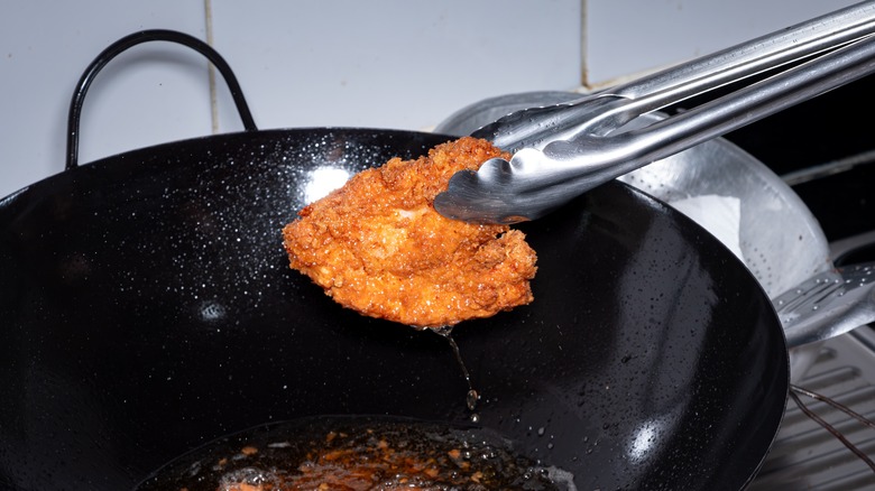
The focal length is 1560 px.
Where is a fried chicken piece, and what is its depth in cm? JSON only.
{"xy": [411, 244], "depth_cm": 75.0}
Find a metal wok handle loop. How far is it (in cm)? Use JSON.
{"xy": [128, 45], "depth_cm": 81.1}
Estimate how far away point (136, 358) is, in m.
0.82
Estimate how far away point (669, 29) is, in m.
1.09
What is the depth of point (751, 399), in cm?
74.3
